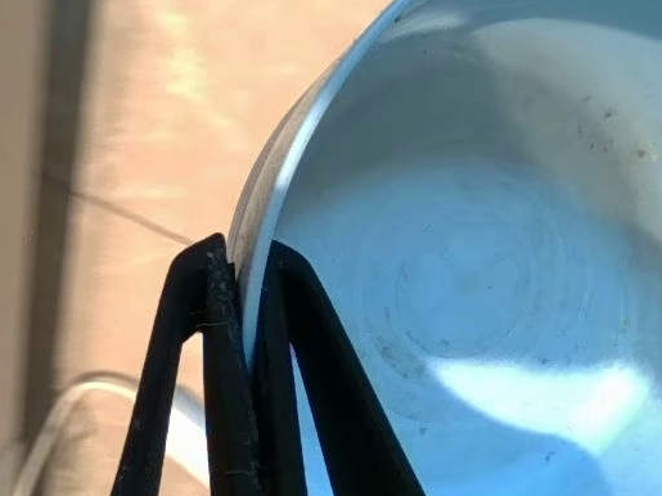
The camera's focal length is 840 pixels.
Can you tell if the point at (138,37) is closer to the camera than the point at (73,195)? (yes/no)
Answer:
Yes
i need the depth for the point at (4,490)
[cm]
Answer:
77.5
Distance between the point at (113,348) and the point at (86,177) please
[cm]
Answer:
18.5
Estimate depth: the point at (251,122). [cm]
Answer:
62.9
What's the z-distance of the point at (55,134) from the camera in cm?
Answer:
69.2
